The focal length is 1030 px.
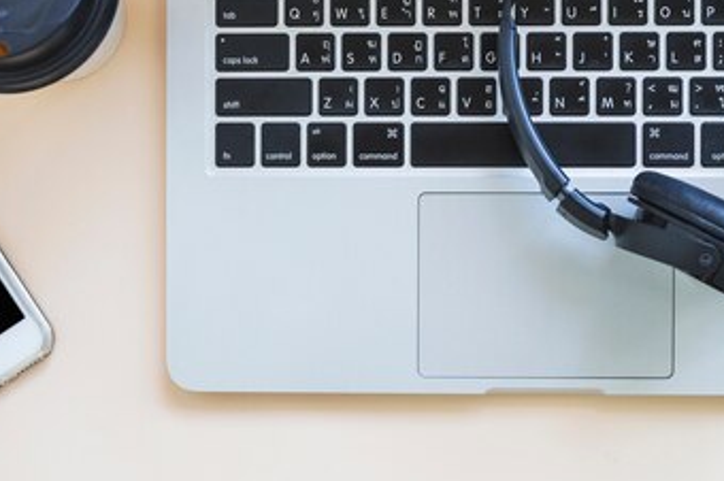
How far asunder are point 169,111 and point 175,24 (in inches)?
1.9

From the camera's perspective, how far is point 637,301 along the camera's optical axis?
0.55 m

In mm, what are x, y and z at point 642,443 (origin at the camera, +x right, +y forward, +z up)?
(154, 574, -112)

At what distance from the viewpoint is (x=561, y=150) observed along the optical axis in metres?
0.55

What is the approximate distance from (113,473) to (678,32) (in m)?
0.39

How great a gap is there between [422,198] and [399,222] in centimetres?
2

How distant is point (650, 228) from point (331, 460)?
21 centimetres

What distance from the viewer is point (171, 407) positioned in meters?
0.57

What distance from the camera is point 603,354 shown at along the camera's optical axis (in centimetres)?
55

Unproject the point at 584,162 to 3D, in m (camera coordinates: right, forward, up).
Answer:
(0.12, 0.55, 0.04)

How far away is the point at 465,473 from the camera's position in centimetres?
57

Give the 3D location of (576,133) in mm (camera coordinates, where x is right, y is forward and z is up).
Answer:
(113, 551, 57)

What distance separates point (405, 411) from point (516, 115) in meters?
0.17

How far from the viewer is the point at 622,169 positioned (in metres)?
0.55

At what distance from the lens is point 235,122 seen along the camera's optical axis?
1.81 ft

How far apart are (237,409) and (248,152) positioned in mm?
144

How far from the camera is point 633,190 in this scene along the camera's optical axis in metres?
0.51

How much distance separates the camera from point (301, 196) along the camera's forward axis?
0.55 meters
